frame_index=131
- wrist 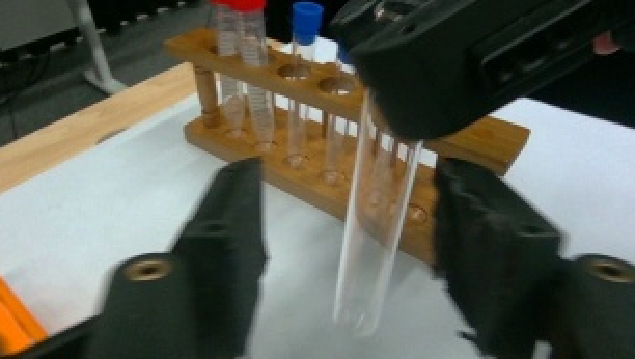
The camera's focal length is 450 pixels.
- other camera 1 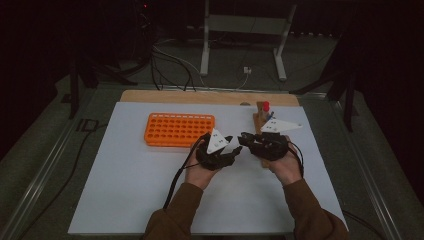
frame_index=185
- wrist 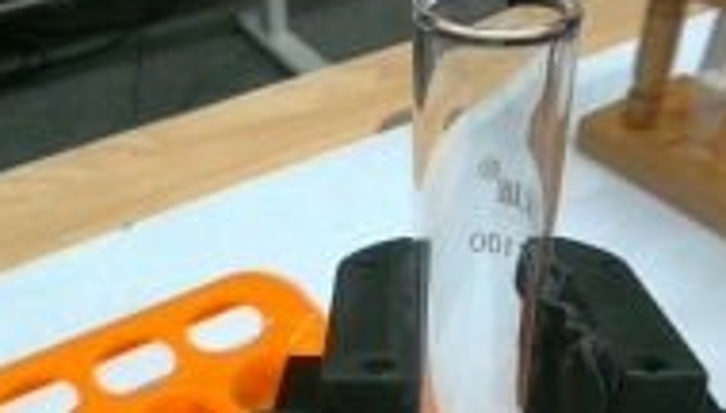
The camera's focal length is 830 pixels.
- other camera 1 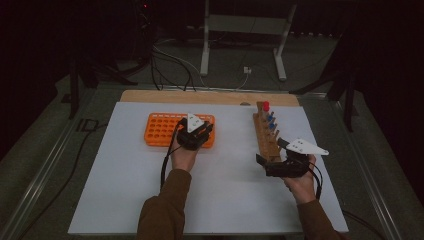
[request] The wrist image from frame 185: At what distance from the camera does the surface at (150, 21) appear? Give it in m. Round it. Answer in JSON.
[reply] {"value_m": 1.96}
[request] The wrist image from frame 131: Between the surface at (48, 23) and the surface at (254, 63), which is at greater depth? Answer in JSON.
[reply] {"value": "surface at (48, 23)"}
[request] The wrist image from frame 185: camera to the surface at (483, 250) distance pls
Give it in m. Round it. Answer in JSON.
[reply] {"value_m": 0.07}
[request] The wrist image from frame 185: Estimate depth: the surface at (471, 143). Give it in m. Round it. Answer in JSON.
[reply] {"value_m": 0.07}
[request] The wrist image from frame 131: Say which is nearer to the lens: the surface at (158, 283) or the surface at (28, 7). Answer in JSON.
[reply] {"value": "surface at (158, 283)"}
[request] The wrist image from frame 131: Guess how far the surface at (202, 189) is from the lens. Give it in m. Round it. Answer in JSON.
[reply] {"value_m": 0.32}
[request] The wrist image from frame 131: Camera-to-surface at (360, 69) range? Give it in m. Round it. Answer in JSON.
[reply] {"value_m": 0.09}
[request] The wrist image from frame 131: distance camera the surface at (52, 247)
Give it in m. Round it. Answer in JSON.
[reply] {"value_m": 0.28}
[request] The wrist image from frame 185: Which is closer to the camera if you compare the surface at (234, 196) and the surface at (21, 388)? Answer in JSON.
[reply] {"value": "surface at (21, 388)"}
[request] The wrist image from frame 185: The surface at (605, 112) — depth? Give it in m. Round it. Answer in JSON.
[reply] {"value_m": 0.34}
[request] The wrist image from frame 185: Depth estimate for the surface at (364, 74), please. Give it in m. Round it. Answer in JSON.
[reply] {"value_m": 0.45}
